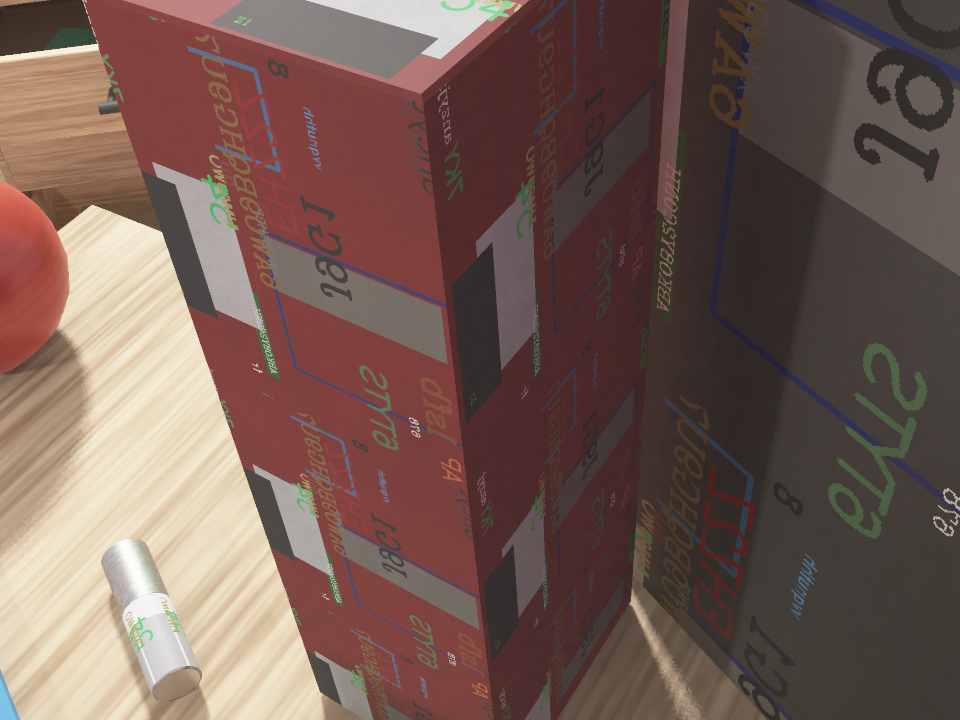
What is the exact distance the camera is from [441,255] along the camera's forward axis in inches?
6.03

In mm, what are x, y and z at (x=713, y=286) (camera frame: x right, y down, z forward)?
(48, -15, 227)

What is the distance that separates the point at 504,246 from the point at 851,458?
0.089 meters

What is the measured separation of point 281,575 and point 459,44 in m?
0.162

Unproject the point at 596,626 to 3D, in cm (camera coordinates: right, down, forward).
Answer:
(3.1, 7.2, 30.1)

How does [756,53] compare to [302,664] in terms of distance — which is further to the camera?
[302,664]

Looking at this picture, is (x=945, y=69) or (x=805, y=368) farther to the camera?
(x=805, y=368)

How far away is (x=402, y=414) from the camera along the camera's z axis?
0.187 meters

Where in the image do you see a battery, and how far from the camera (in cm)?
(151, 620), 31.5 cm

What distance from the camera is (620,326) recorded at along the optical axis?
22.8 cm

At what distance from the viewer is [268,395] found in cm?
21.0

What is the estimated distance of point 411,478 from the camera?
7.85 inches

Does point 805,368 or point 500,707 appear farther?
point 500,707

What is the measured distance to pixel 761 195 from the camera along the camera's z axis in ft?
0.661

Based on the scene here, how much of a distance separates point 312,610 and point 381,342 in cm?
11.8

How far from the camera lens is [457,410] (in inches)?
6.94

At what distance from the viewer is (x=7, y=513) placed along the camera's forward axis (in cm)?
36.3

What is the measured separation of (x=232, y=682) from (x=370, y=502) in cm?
12.9
